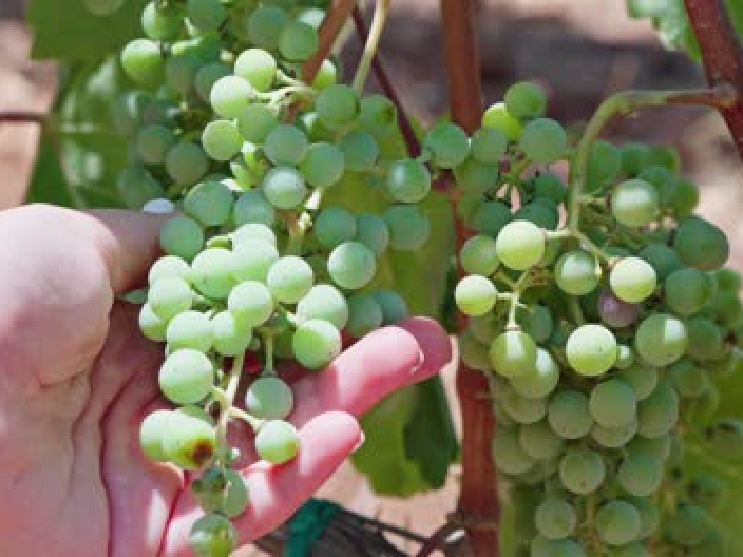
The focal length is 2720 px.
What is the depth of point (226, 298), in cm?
62.3
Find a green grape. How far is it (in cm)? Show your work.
Location: (701, 243)
Edges: (678, 226), (725, 262)
Size in pixels = sqrt((725 - 678)**2 + (262 - 226)**2) = 59 px
Physical size ~ 1.4 cm
Depth = focal length * physical size / size in pixels = 2720 * 1.4 / 59 = 64.5 cm
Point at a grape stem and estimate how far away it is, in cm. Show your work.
Location: (621, 110)
Edges: (570, 171), (725, 85)
Size in pixels = sqrt((725 - 570)**2 + (171 - 85)**2) = 177 px
Physical size ~ 4.2 cm
Depth = focal length * physical size / size in pixels = 2720 * 4.2 / 177 = 64.5 cm
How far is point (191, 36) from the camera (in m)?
0.71
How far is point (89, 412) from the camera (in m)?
0.66
